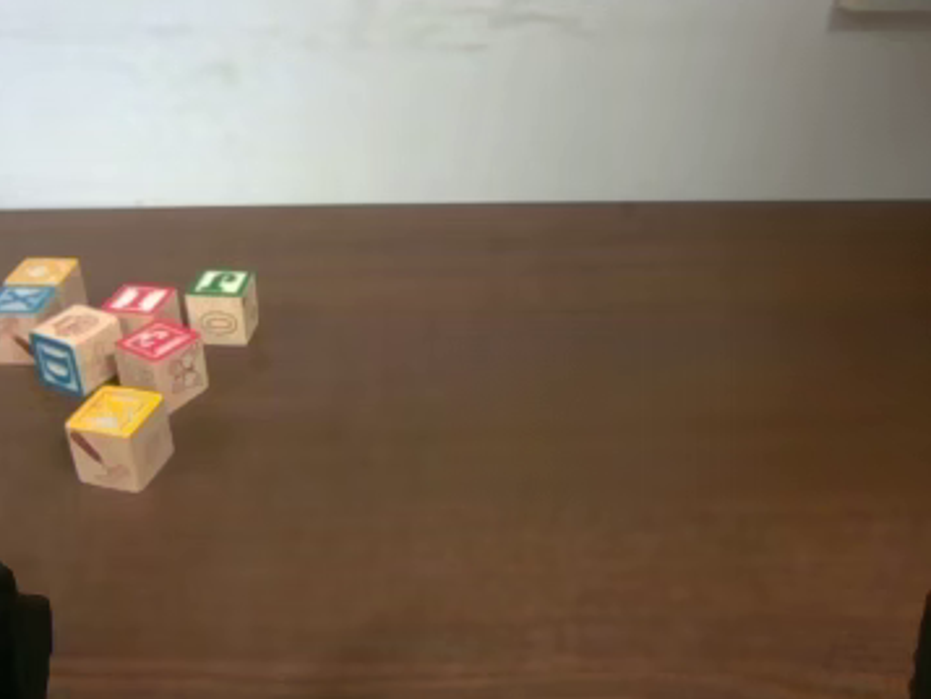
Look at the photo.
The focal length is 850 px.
- What's the actual width across the yellow-faced cube located at x=118, y=426? Measure in centimetres. No need to be exact.
- 4 cm.
- Camera-to-yellow-faced cube located at x=118, y=426 range? Measure in centimetres. No need to be exact.
- 35 cm.
